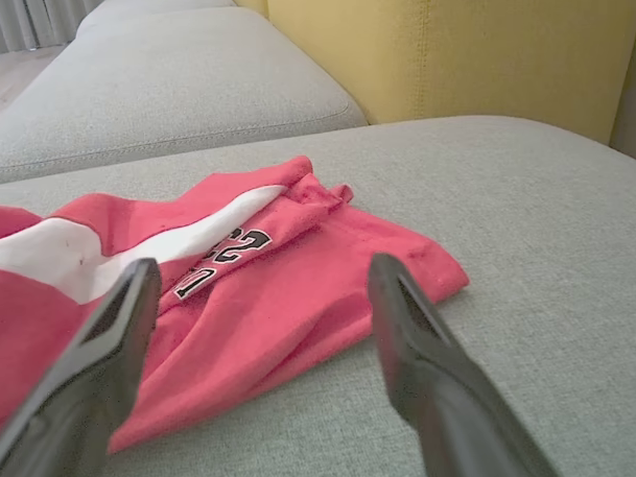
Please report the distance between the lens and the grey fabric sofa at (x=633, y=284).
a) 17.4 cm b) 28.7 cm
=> b)
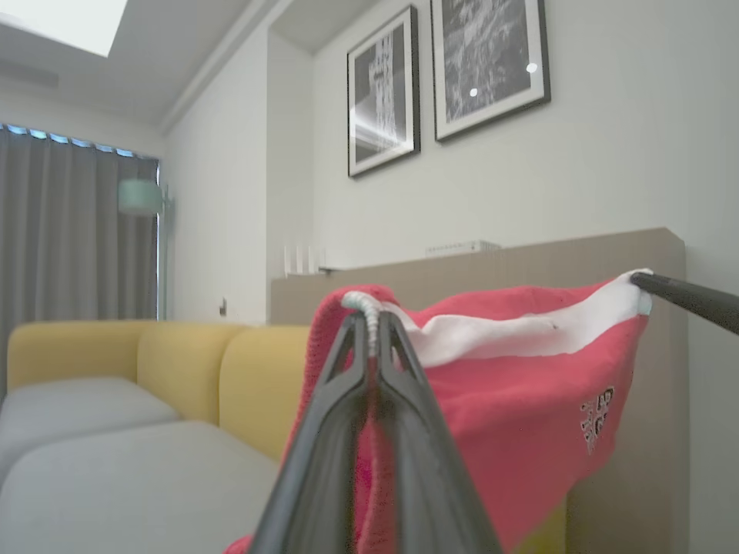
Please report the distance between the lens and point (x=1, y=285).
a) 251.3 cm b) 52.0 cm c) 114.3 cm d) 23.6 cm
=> a)
